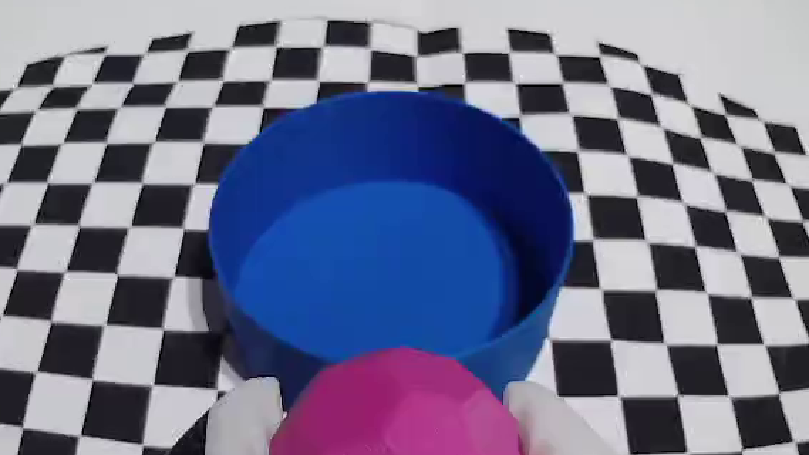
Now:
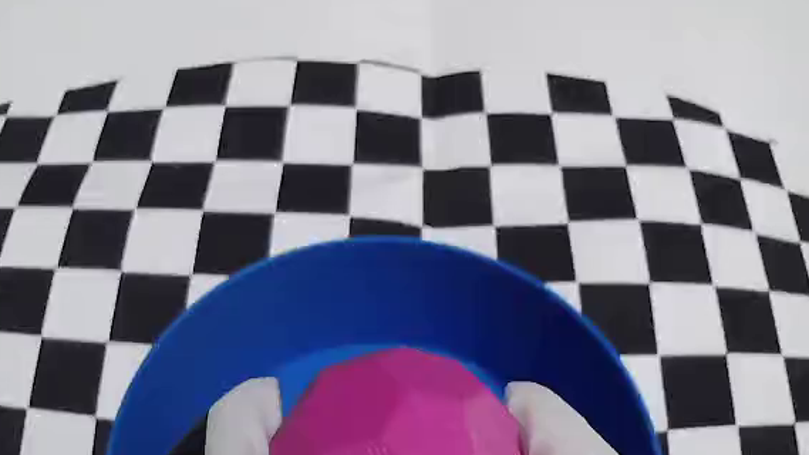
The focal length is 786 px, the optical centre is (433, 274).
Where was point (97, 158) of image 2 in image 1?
[180, 78]
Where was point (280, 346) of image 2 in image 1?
[320, 175]
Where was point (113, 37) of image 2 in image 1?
[185, 4]
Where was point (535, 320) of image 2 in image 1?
[489, 144]
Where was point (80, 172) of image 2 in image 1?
[168, 86]
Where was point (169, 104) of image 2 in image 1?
[233, 45]
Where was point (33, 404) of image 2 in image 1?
[134, 225]
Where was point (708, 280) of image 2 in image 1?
[623, 154]
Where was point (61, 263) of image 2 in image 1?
[157, 140]
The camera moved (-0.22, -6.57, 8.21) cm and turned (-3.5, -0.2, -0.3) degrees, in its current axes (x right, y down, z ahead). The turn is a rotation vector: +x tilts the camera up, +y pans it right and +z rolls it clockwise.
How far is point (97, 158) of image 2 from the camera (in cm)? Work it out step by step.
Same point in image 1: (180, 78)
Lens distortion: too large to triangulate
Estimated depth ≈ 21.4 cm
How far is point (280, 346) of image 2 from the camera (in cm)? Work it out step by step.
Same point in image 1: (320, 175)
Lens distortion: small
With the camera's turn undone = (320, 175) rotated by (3.5, 0.2, 0.3) degrees = (322, 125)
Parallax in y = 125 − 346 = -221 px
Pixels from centre = 125 − 274 = -149 px
Depth = (focal length × move down − pixels from centre × move ahead) / parallax = (786 × (-6.57) − (-149) × 8.21) / (-221) = (-5164.02 − (-1223.29)) / (-221) = -3940.73 / (-221) = 17.8 cm
